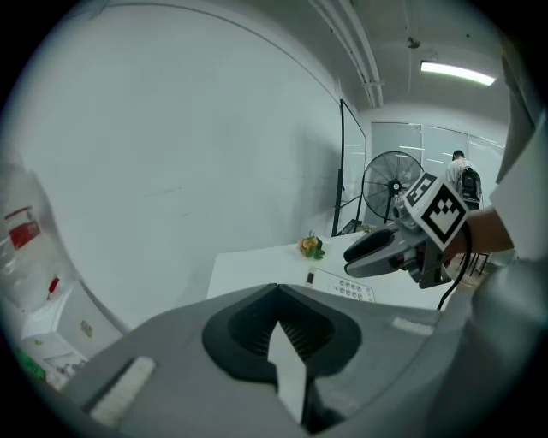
How far into the scene is the point at (186,120), counting from the camera? Reply in plain English. -> As far as I can tell, the point at (186,120) is 15.8 in from the camera.
What's the camera's distance to the point at (265,262)? Reply in plain English. -> In this image, the depth of the point at (265,262) is roughly 20.2 in.
Let me know the depth of the point at (287,138). Reply in plain English. -> Along the camera's viewing axis, the point at (287,138) is 33.3 in out.
